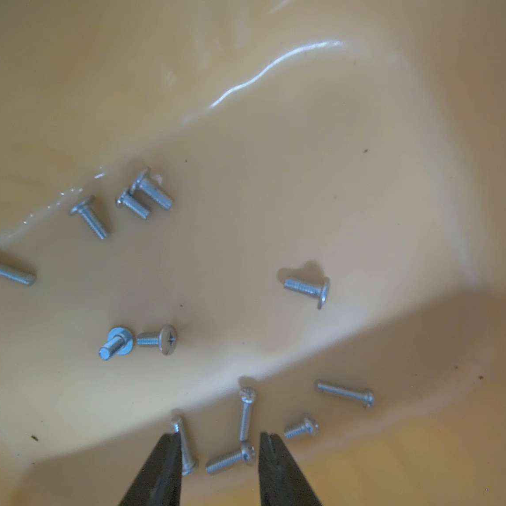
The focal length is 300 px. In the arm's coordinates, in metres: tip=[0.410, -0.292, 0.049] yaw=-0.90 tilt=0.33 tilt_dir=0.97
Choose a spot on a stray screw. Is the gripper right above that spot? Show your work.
Stray screw: at (82, 207)
Going straight down, the gripper lands at: (229, 395)
Gap right in the image ≈ -0.057 m
Gap up in the image ≈ 0.072 m
Image right, in the arm's axes = (cos(yaw), sin(yaw)) = (cos(-0.90), sin(-0.90)) = (0.622, -0.783)
Image up, in the arm's axes = (-sin(yaw), cos(yaw)) = (0.783, 0.622)
Move = gap right · image right + gap up · image up = -0.057 · (0.622, -0.783) + 0.072 · (0.783, 0.622) = (0.021, 0.089) m
New position = tip + move = (0.410, -0.292) + (0.021, 0.089) = (0.431, -0.203) m
Length of the move = √(0.021² + 0.089²) = 0.091 m
Lined up (within 0.02 m)? 0.091 ≥ 0.02, so no
